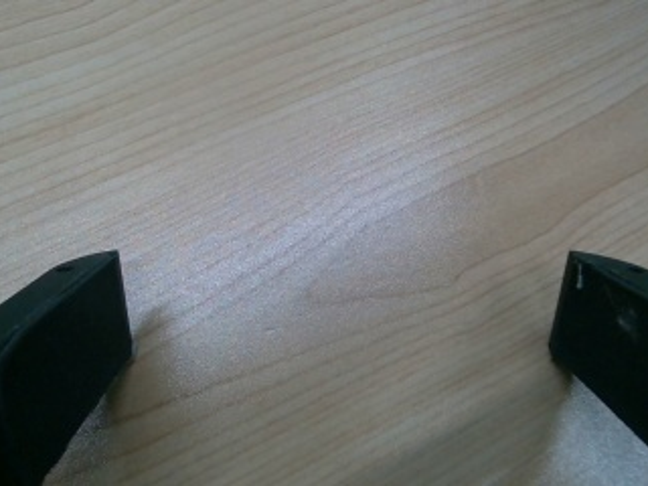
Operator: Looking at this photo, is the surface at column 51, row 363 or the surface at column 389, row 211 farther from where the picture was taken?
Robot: The surface at column 389, row 211
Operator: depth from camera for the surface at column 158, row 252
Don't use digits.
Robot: One hundred seven millimetres
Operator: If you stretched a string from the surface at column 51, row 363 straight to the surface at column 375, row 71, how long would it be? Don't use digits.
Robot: One hundred seventeen millimetres
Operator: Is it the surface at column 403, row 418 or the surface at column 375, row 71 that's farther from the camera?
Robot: The surface at column 375, row 71
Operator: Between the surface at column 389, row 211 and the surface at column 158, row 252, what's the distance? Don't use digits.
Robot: Sixty millimetres
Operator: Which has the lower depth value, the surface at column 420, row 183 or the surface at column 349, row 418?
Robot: The surface at column 349, row 418
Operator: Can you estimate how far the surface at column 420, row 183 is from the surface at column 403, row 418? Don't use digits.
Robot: Sixty millimetres
